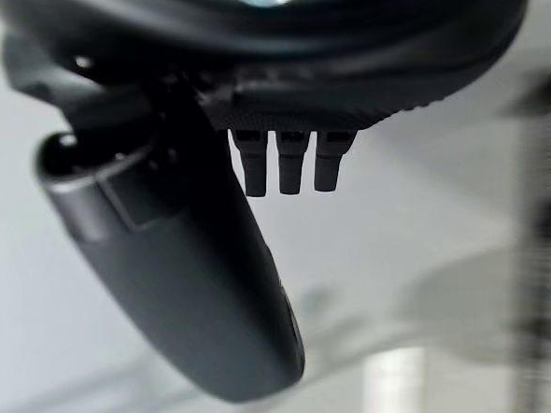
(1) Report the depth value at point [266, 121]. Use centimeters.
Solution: 8.7 centimeters
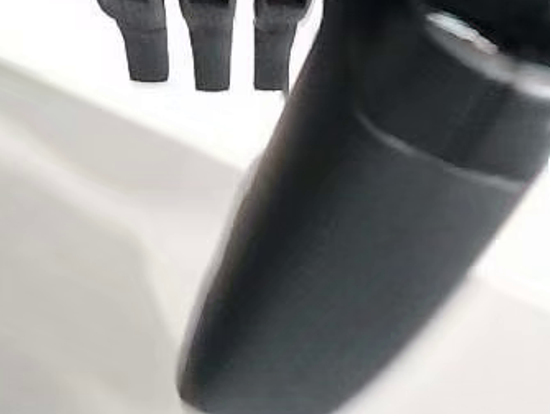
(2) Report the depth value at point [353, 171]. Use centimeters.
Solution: 6.9 centimeters
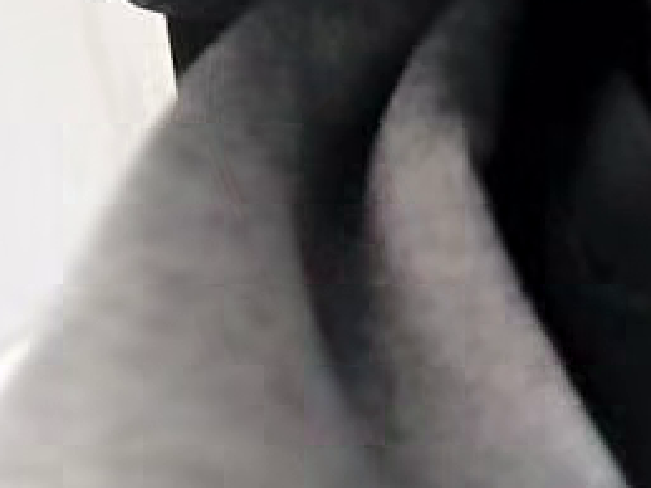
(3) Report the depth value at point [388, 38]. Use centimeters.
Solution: 7.8 centimeters
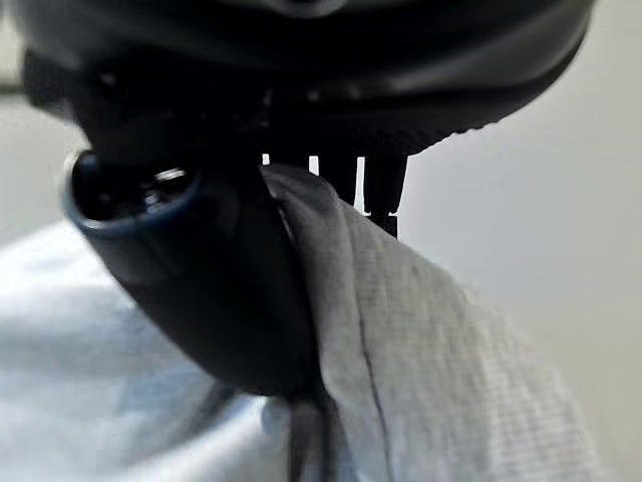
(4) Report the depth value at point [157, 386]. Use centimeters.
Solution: 11.7 centimeters
